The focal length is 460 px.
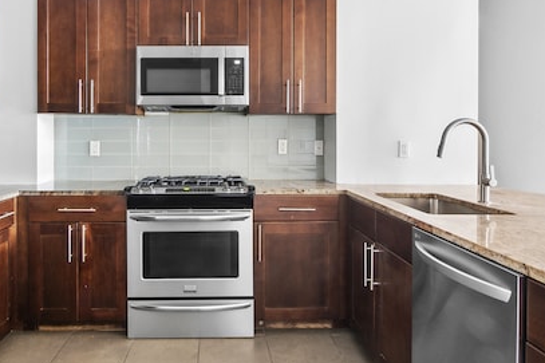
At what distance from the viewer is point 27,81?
9.37ft

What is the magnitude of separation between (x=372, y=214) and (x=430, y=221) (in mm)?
672

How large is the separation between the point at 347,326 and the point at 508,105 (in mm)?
3329

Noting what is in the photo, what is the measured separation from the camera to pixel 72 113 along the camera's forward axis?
114 inches

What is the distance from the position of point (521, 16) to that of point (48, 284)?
4.92m

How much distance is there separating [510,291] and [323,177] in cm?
223

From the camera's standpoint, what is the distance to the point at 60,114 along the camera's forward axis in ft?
9.97

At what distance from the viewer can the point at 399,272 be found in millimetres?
2087

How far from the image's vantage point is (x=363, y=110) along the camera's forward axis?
320 cm

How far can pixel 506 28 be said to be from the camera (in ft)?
16.3

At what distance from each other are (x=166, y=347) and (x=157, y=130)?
1.49 metres

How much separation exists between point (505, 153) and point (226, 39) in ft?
11.4

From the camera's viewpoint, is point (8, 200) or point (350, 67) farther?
point (350, 67)

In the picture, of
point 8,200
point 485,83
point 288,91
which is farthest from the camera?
point 485,83

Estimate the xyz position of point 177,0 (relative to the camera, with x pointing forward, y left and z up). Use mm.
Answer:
(2898, 632, 1202)

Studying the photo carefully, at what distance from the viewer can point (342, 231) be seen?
2.89 metres

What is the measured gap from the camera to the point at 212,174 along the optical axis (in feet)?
10.9

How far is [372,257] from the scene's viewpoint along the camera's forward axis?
2.43 m

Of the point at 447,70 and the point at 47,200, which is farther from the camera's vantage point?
the point at 447,70

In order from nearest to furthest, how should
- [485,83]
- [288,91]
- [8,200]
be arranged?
1. [8,200]
2. [288,91]
3. [485,83]

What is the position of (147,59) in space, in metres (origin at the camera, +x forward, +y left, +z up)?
(2.85, 0.81, 0.79)

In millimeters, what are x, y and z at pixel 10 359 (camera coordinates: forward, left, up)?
(2369, 1393, -942)

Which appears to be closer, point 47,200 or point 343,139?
point 47,200
